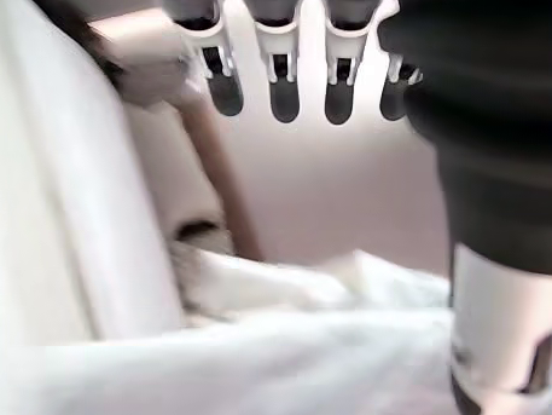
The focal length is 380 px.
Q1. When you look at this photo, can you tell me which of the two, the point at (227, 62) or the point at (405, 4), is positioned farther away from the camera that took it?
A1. The point at (227, 62).

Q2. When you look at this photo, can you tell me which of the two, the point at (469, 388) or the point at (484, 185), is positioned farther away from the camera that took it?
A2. The point at (469, 388).

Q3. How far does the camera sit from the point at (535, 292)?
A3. 0.069 meters.

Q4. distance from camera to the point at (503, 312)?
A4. 0.076 meters.

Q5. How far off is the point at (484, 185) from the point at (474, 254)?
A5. 0.018 meters.

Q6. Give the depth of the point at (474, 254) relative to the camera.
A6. 0.074 meters.

